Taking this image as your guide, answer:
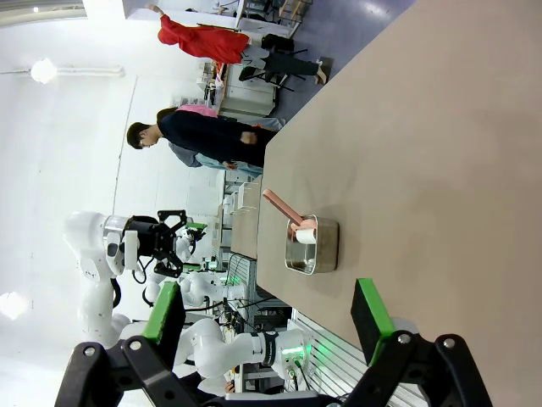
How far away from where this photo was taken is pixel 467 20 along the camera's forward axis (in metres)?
0.30

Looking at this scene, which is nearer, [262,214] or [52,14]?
[262,214]

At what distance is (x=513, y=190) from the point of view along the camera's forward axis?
25.8 centimetres

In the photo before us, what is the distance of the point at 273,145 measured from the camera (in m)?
1.19

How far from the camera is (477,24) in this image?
29.0cm

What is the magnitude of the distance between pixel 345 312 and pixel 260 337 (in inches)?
21.57

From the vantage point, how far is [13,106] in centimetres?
404.8

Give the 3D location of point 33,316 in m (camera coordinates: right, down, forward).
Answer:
(-4.051, 1.823, 3.877)

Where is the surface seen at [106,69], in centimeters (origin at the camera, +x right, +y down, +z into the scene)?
(-299.1, -252.9, 460.5)

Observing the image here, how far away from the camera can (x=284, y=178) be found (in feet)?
3.36

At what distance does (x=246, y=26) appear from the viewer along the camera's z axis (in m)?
4.08

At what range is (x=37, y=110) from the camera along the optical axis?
422.0 cm

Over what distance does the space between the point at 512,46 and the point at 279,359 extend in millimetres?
1078

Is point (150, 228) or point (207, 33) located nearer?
point (150, 228)

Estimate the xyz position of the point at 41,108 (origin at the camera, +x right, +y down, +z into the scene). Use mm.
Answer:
(-4164, -1830, 4255)

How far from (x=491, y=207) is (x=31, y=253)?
5.72 meters

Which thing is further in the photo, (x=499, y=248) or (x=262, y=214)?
(x=262, y=214)

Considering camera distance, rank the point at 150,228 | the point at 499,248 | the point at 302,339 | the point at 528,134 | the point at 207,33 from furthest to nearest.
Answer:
the point at 207,33 > the point at 302,339 > the point at 150,228 > the point at 499,248 > the point at 528,134

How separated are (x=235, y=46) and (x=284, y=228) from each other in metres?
2.23

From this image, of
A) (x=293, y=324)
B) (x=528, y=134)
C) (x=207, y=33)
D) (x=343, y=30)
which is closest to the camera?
(x=528, y=134)

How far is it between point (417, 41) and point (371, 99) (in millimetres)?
158

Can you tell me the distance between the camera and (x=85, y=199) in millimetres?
4424

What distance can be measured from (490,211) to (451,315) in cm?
13.7
